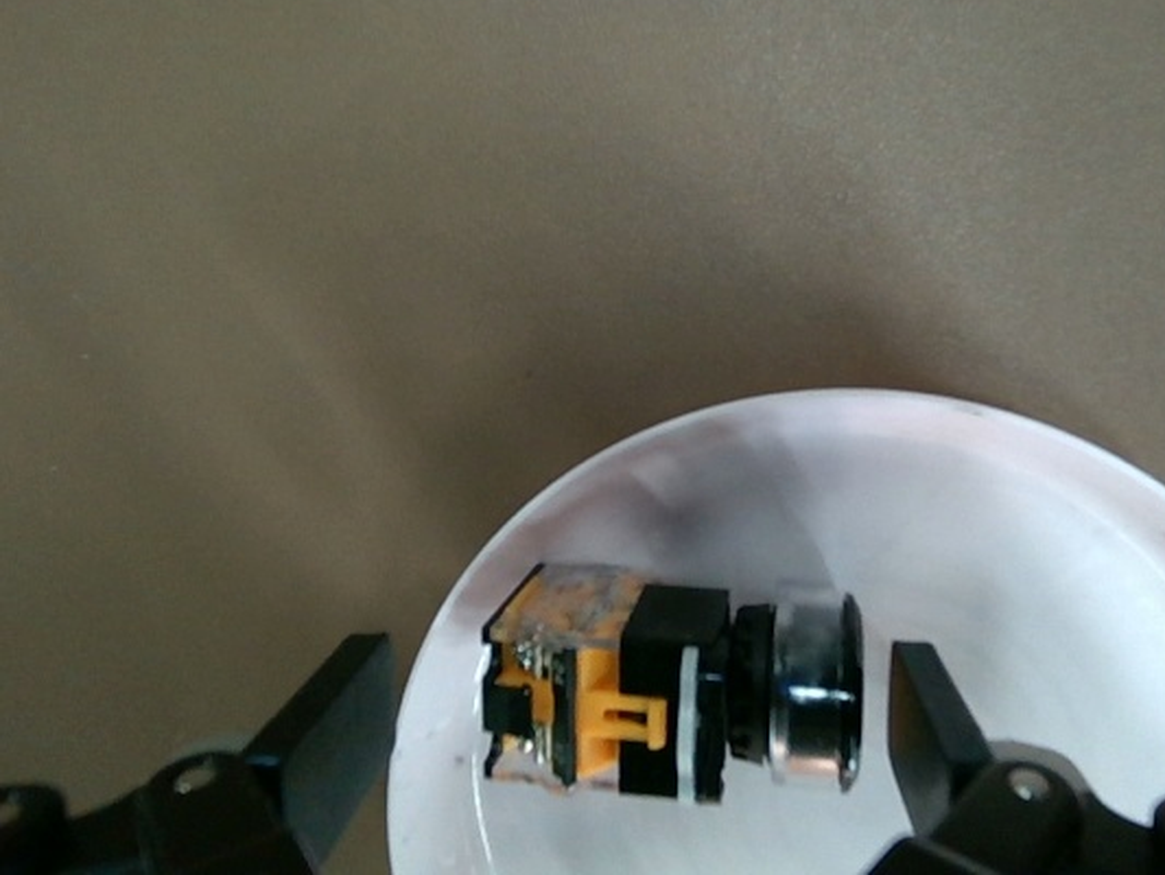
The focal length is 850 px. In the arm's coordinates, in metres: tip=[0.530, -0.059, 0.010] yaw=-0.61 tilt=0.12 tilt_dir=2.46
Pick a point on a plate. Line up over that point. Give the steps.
Plate: pixel (1048, 550)
Spot straight below the gripper: (649, 661)
Error right in the picture ≈ 0.076 m
Error up in the picture ≈ 0.022 m
Picture right, in the arm's axes = (cos(yaw), sin(yaw)) = (cos(-0.61), sin(-0.61)) = (0.820, -0.573)
Picture up, in the arm's axes = (-sin(yaw), cos(yaw)) = (0.573, 0.820)
Move = error right × picture right + error up × picture up = 0.076 × (0.820, -0.573) + 0.022 × (0.573, 0.820) = (0.075, -0.026) m
Goal = tip + move = (0.530, -0.059) + (0.075, -0.026) = (0.605, -0.085) m
Distance to move = √(0.075² + (-0.026)²) = 0.079 m
Already lined up (within 0.02 m)? 0.079 ≥ 0.02, so no
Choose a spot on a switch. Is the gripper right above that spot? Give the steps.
Switch: pixel (654, 714)
Spot straight below the gripper: (649, 661)
Error right in the picture ≈ 0.005 m
Error up in the picture ≈ 0.003 m
Picture right, in the arm's axes = (cos(yaw), sin(yaw)) = (cos(-0.61), sin(-0.61)) = (0.820, -0.573)
Picture up, in the arm's axes = (-sin(yaw), cos(yaw)) = (0.573, 0.820)
Move = error right × picture right + error up × picture up = 0.005 × (0.820, -0.573) + 0.003 × (0.573, 0.820) = (0.006, 0.000) m
Goal = tip + move = (0.530, -0.059) + (0.006, 0.000) = (0.536, -0.059) m
Distance to move = √(0.006² + 0.000²) = 0.006 m
Lined up (within 0.02 m)? 0.006 < 0.02, so yes
